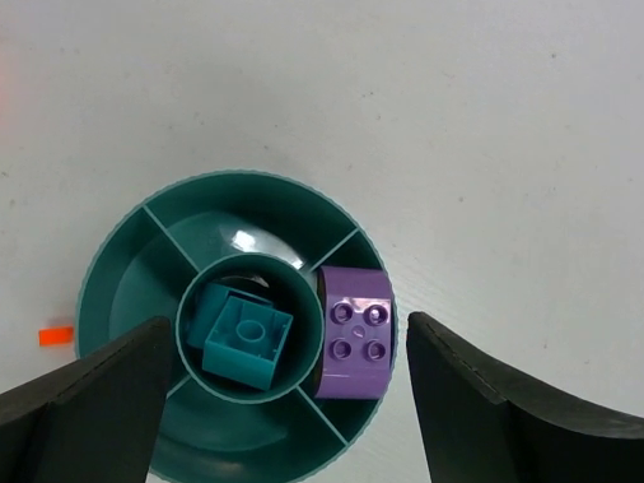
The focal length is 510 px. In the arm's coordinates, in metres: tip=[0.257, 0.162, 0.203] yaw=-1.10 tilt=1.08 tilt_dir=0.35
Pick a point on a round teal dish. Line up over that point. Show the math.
Round teal dish: pixel (237, 228)
Going straight down, the gripper lands at: (258, 337)
Offset right in the picture: about -0.004 m
Offset up in the picture: about 0.069 m
Picture right, in the arm's axes = (cos(yaw), sin(yaw)) = (cos(-1.10), sin(-1.10)) = (0.454, -0.891)
Picture up, in the arm's axes = (-sin(yaw), cos(yaw)) = (0.891, 0.454)
Move = offset right * picture right + offset up * picture up = -0.004 * (0.454, -0.891) + 0.069 * (0.891, 0.454) = (0.060, 0.035) m
New position = tip + move = (0.257, 0.162) + (0.060, 0.035) = (0.317, 0.197) m
Distance to move = sqrt(0.060^2 + 0.035^2) = 0.069 m
Lined up to begin with (within 0.02 m)? 0.069 >= 0.02, so no
